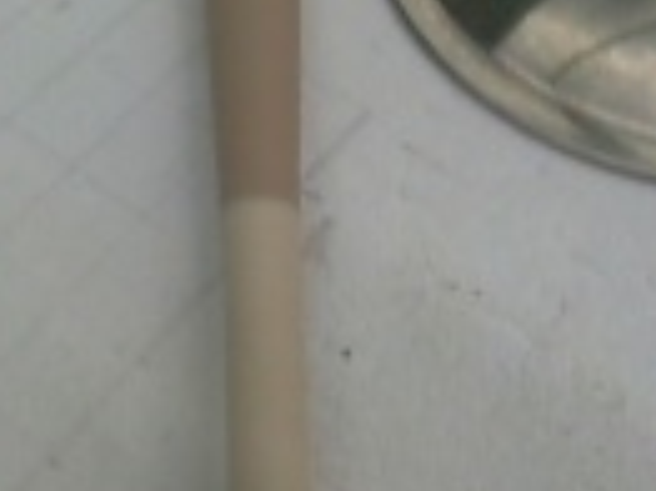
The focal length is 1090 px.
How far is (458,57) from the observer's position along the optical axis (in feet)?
0.77

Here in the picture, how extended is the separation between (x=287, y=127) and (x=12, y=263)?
0.196 ft

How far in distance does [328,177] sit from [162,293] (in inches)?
1.63

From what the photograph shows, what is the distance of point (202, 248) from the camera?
21.0 cm

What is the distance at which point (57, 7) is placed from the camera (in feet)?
0.79

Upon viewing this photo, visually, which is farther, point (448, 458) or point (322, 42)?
point (322, 42)

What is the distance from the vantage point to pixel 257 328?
19.0 cm

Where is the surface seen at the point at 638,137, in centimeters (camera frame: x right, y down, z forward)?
(6.1, -2.1, 22.5)

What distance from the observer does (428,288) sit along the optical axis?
0.681 feet

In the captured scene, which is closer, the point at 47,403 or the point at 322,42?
the point at 47,403

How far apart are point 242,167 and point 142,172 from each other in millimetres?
24

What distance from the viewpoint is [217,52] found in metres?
0.23

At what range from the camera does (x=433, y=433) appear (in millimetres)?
192

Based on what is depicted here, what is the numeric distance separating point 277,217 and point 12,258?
53 millimetres

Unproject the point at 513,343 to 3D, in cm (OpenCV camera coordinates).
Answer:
(3.3, 1.8, 20.2)

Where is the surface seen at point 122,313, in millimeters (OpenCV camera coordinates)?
(-39, 13, 202)

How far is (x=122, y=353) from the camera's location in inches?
7.77

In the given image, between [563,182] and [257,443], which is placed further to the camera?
[563,182]

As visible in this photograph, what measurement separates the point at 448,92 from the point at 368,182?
1.15 inches

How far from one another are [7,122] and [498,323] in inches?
4.24

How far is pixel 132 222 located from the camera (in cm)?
21.2
